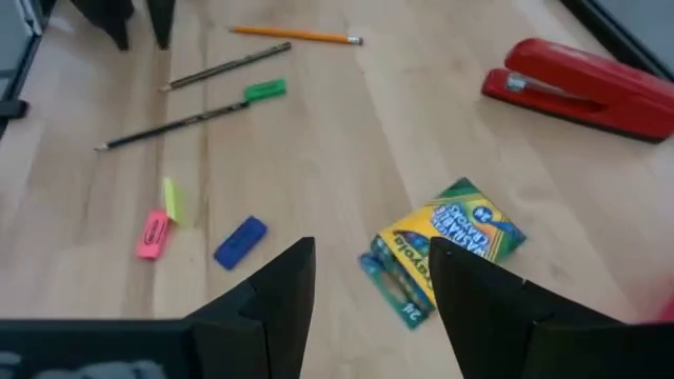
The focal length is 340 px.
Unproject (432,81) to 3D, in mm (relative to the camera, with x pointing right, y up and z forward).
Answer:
(109, 128, 401)

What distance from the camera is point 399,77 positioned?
40.8 centimetres

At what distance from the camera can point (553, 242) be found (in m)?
0.296

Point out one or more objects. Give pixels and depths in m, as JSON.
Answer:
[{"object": "crayon box", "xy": [432, 223], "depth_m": 0.282}]

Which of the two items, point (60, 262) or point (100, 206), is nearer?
point (60, 262)

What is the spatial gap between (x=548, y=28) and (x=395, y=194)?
1.078 ft

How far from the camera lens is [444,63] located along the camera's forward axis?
1.365ft

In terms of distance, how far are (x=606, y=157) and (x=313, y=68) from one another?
0.332m

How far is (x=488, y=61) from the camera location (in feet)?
1.361

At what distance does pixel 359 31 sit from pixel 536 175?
287mm

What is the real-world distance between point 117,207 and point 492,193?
36.3 cm

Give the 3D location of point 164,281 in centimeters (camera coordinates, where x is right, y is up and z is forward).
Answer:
(-15.1, -7.9, 29.3)

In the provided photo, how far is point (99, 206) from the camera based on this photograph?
13.14 inches

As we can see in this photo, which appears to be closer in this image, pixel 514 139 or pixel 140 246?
pixel 140 246

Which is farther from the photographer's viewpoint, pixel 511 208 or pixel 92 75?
pixel 92 75

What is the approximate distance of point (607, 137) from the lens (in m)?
0.350

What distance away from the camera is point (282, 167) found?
34.8 centimetres

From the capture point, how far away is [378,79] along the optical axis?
0.407 meters
